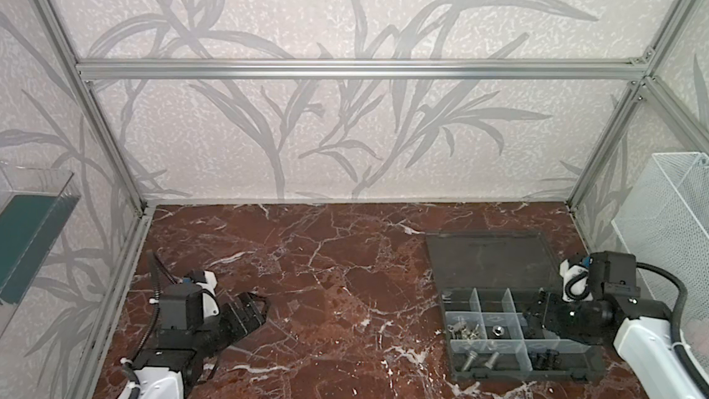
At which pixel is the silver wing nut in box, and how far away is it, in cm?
(459, 330), 96.2 cm
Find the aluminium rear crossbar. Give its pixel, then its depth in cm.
(640, 68), 95.7 cm
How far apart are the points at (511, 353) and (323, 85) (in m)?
0.703
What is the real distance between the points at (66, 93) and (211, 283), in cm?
54.2
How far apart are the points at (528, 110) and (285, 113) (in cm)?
56.7
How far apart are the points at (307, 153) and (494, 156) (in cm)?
47.8
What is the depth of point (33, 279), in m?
0.684
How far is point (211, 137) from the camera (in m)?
1.124
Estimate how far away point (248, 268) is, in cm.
110.3
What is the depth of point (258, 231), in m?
1.179
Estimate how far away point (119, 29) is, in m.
0.918
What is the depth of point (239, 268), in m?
1.104
